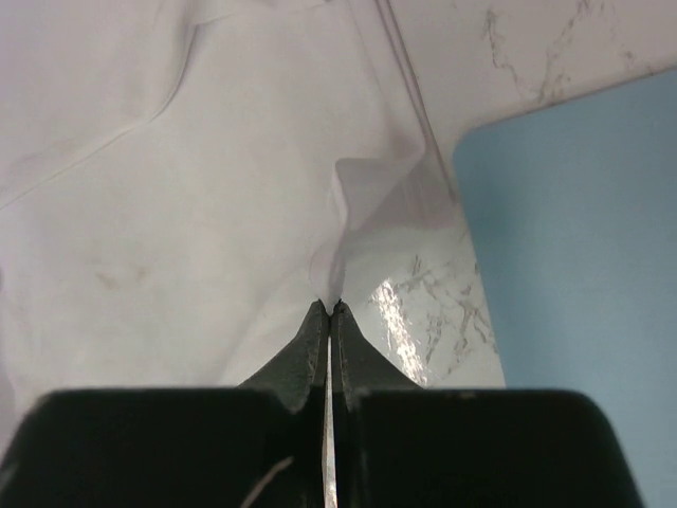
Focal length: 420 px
Input: Estimate the camera's range to the surface at (601, 126).
[A] 42 cm
[B] 25 cm
[C] 15 cm
Output: C
Input: Measure how far the surface at (610, 257) and the surface at (280, 273) are from each other.
[A] 7 cm
[B] 15 cm
Output: B
Input: how far is the surface at (342, 44) from the surface at (401, 48) in real life
[A] 5 cm
[B] 3 cm
[C] 1 cm
Output: B
Input: In this picture, how far from the camera is the surface at (610, 257)?
[A] 10 cm
[B] 16 cm
[C] 26 cm
[D] 6 cm
Output: B
